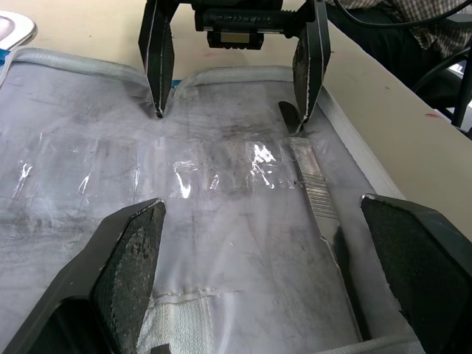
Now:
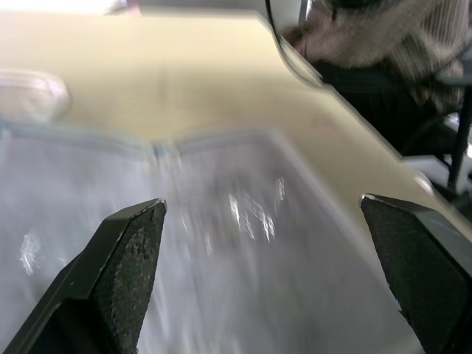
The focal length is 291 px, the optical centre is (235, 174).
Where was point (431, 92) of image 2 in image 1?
[437, 35]
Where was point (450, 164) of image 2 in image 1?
[452, 114]
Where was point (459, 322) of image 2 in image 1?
on the gripper
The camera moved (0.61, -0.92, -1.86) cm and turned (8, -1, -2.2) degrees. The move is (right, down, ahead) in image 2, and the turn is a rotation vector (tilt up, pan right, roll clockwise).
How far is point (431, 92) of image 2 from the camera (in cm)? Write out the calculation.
Match in image 1: (437, 35)
Lens distortion: small
Without the rotation = (437, 35) rotated by (-8, 1, 2.2) degrees = (438, 88)
Shift in x = 438 - 431 = 7 px, too small to triangulate
Depth ≈ 81.2 cm
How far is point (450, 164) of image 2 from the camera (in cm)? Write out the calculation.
Match in image 1: (452, 114)
Lens distortion: small
Without the rotation = (452, 114) rotated by (-8, 1, 2.2) degrees = (458, 163)
Shift in x = 458 - 450 = 8 px, too small to triangulate
Depth ≈ 82.5 cm
